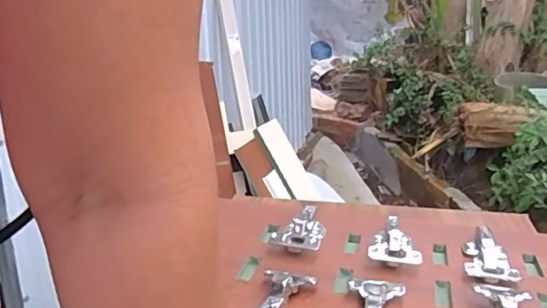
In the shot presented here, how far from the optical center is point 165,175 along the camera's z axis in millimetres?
177

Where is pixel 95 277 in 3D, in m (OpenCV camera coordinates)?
(-0.062, 0.043, 0.196)

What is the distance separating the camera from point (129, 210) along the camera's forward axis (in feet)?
0.598

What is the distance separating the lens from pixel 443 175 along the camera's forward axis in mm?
2681

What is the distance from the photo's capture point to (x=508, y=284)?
1.871 feet

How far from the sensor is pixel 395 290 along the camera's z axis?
55.5cm

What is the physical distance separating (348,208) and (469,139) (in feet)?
6.114

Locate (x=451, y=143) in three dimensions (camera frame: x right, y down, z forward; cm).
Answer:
(92.3, -5.5, 269.4)

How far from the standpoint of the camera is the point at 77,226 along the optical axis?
194 mm

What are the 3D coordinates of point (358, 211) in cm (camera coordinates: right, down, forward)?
(13.1, 8.7, 80.6)

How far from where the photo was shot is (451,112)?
274.3 centimetres

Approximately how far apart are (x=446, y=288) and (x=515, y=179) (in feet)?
5.344

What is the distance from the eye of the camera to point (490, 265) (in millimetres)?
618

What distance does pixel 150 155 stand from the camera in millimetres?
174

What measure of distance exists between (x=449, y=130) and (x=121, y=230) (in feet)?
9.088

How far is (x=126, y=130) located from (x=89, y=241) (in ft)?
0.154
